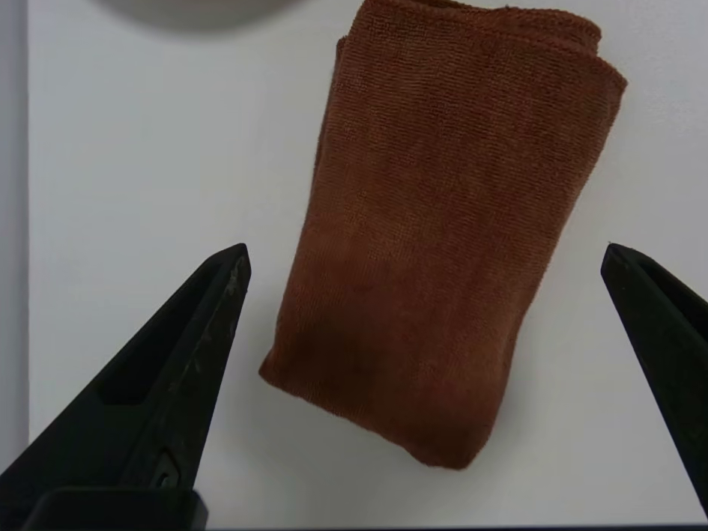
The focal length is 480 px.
Prompt: Work out how much farther the towel at pixel [437, 237] lies from the camera than the point at [702, 457] does. Measure in centimetres.
Response: With the point at [702, 457] set to zero depth, the towel at pixel [437, 237] sits at 8.3 centimetres.

Prompt: Give the range difference of the point at [331, 423] relative to the point at [439, 263]. Measure in centimetres.
Response: Behind the point at [439, 263], at a greater camera distance, sits the point at [331, 423], by 8.0 centimetres.

Prompt: Is the point at [650, 138] or is the point at [382, 501] the farther one from the camera?
Response: For the point at [650, 138] versus the point at [382, 501], the deeper object is the point at [382, 501].

Prompt: What is the depth value of the point at [584, 271] in centimetres?
Response: From the lens, the point at [584, 271] is about 18.5 centimetres away.

Prompt: What's the z-distance of the point at [670, 444] from the camera in centimetres?
Response: The scene depth at the point at [670, 444] is 18.7 centimetres.

